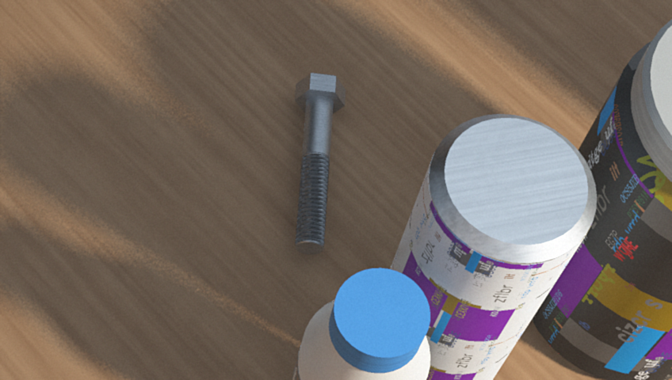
Measured point to point, point [289, 351] and the can located at [493, 237] are 5.6 in apart.
A string stretched from the bottle located at [368, 332] to the bolt located at [315, 156] would measure 5.9 in.
The bolt located at [315, 156] lies at roughly 20.9 in from the camera.
